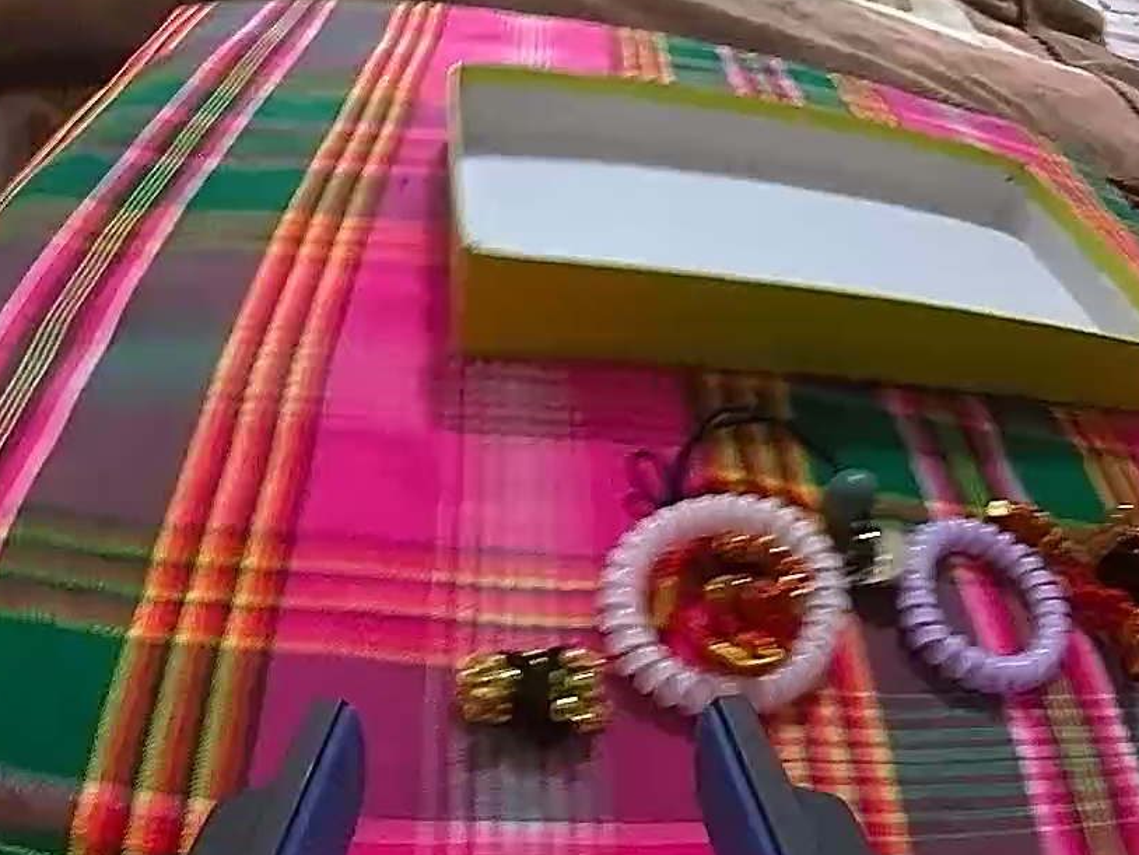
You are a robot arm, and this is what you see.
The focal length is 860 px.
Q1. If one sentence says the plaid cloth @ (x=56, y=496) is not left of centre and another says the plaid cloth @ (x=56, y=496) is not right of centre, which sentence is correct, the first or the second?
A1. the second

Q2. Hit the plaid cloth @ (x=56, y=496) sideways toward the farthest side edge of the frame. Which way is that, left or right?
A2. right

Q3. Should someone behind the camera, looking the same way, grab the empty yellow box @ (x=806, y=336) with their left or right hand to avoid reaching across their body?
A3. right

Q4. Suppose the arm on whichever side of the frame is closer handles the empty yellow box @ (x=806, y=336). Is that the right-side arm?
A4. yes

